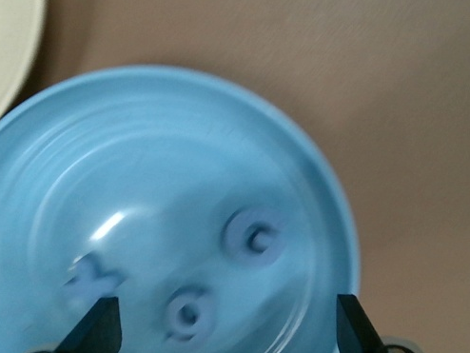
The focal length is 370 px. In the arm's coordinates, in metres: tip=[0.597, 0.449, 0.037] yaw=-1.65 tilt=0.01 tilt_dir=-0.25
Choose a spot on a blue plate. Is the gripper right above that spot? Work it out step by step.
Blue plate: pixel (156, 187)
Where the gripper would land: (231, 271)
Gap right in the image ~ -0.038 m
Gap up in the image ~ 0.046 m
Image right, in the arm's axes = (cos(yaw), sin(yaw)) = (cos(-1.65), sin(-1.65)) = (-0.079, -0.997)
Image up, in the arm's axes = (-sin(yaw), cos(yaw)) = (0.997, -0.079)
Move = gap right * image right + gap up * image up = -0.038 * (-0.079, -0.997) + 0.046 * (0.997, -0.079) = (0.049, 0.034) m
Goal = tip + move = (0.597, 0.449) + (0.049, 0.034) = (0.646, 0.483) m
Distance to move = sqrt(0.049**2 + 0.034**2) = 0.060 m
Lined up (within 0.02 m)? 0.060 >= 0.02, so no
